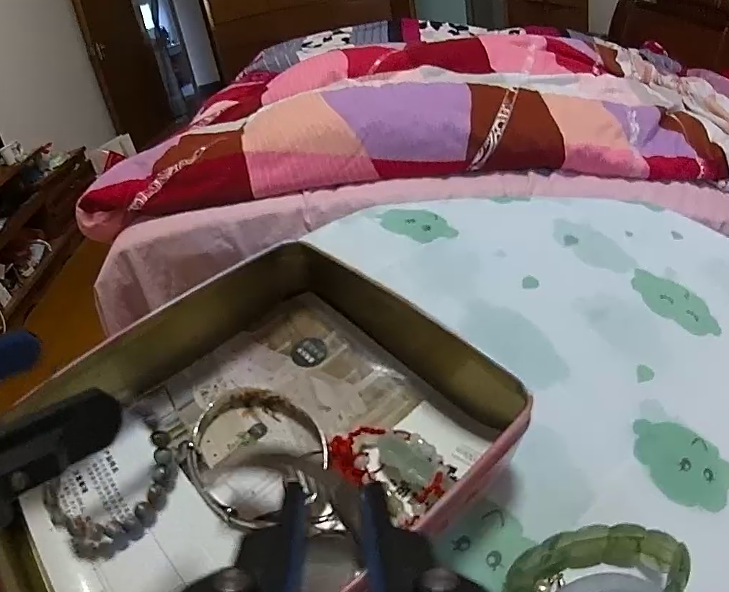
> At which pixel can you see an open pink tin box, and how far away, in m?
(492, 391), 0.167 meters
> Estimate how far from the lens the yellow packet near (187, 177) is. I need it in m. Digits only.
Yellow packet not found
